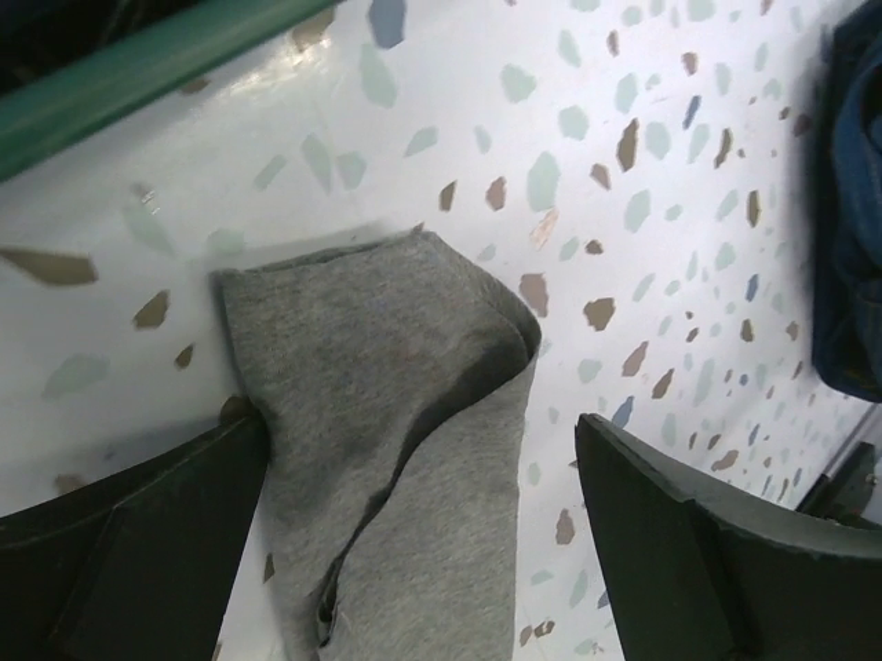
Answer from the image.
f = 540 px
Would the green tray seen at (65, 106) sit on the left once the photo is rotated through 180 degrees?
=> No
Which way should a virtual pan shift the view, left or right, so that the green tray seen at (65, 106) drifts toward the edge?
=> Right
